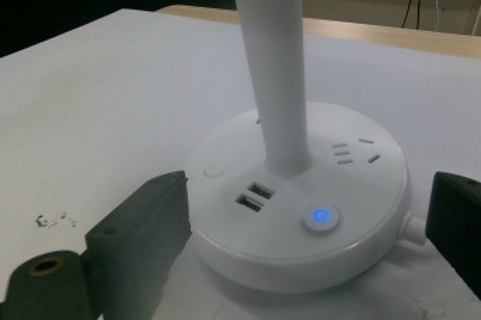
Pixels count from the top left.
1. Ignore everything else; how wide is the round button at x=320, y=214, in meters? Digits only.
0.014
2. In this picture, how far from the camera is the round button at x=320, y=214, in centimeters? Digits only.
12.6
